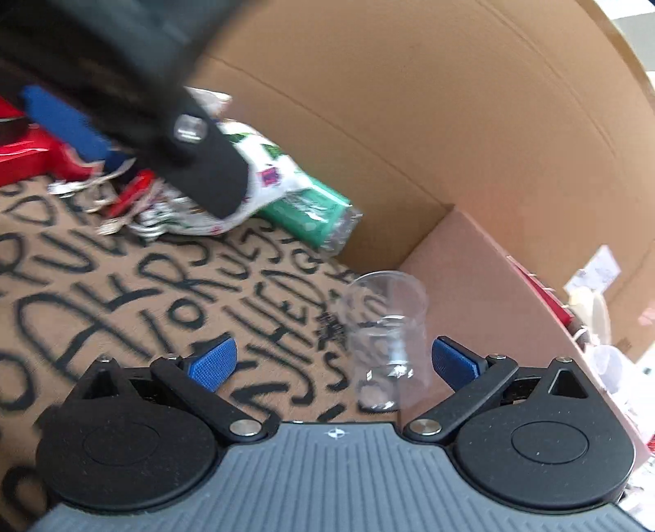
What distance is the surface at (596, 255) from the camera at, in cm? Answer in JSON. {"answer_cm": 31.4}
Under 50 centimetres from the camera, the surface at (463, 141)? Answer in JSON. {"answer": true}
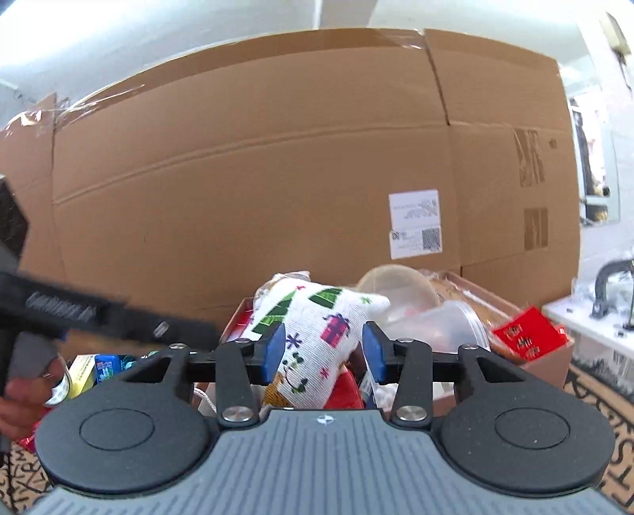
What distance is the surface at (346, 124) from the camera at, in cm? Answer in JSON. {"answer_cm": 37.0}
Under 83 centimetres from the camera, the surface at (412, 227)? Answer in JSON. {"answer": true}
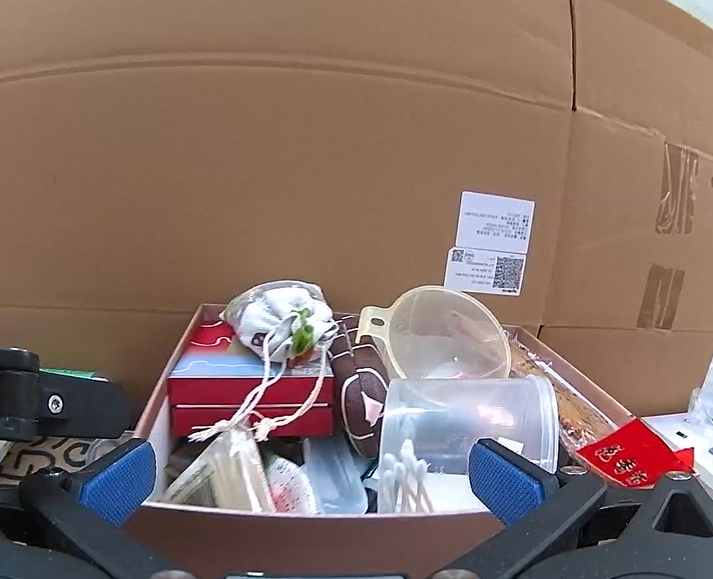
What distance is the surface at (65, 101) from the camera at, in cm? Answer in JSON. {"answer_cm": 34.0}
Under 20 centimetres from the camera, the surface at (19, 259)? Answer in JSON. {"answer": false}
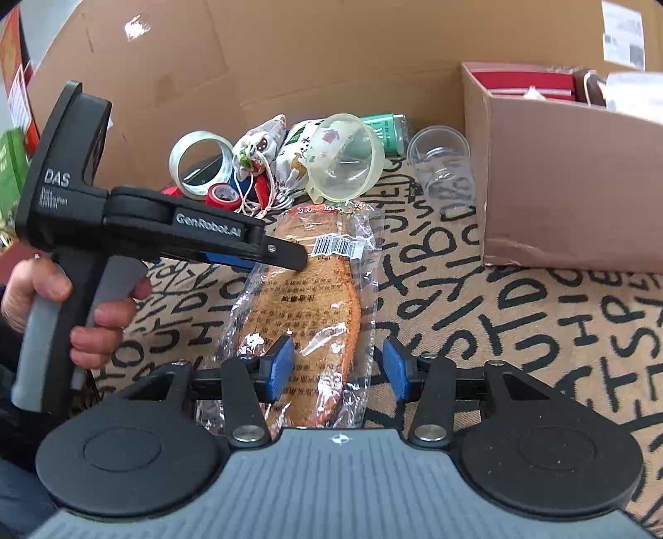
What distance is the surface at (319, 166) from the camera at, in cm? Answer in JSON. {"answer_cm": 33.6}
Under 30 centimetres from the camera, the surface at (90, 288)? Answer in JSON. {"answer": true}
